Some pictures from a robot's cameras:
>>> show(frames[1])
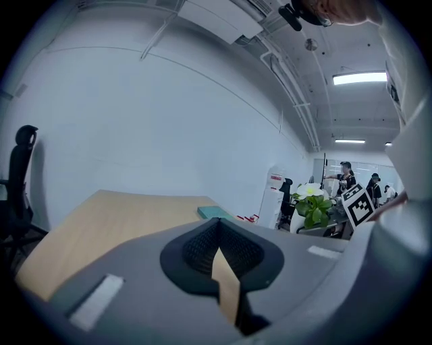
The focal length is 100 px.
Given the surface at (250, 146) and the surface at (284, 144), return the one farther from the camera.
The surface at (284, 144).
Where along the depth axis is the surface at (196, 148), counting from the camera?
About 3.2 feet.
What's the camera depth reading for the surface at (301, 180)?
About 11.1 feet.
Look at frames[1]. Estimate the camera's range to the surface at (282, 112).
About 6.4 feet.
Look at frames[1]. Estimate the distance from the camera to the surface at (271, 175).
About 5.8 feet.
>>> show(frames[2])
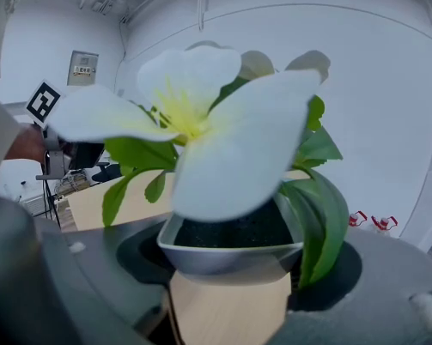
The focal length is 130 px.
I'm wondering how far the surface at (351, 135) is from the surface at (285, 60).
About 2.3 feet.
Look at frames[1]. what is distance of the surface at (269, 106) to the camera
About 5.4 feet.
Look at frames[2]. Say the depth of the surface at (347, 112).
About 1.8 feet.
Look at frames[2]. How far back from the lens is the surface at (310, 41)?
About 1.5 feet.
